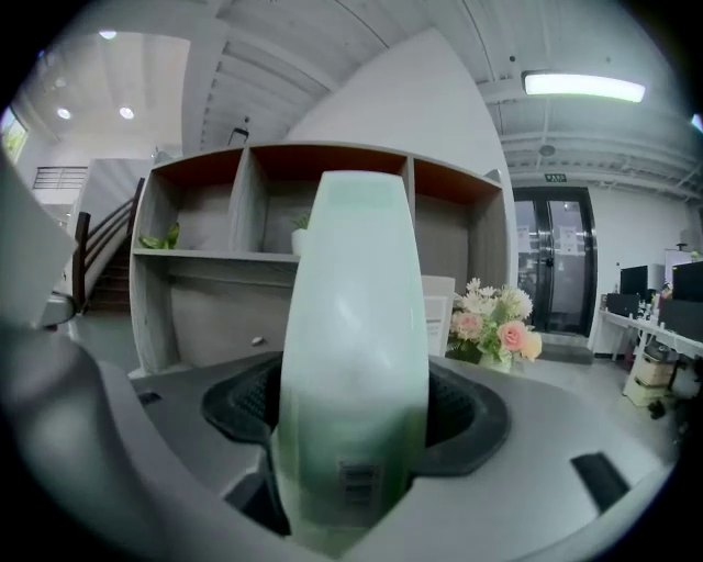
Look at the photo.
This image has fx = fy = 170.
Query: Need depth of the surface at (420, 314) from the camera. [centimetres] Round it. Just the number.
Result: 7
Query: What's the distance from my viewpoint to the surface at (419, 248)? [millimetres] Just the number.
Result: 403
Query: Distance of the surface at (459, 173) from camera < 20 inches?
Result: yes
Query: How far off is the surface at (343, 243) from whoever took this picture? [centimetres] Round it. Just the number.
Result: 8
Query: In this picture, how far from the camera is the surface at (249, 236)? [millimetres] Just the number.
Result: 302
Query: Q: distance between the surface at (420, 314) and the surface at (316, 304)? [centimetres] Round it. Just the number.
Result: 4
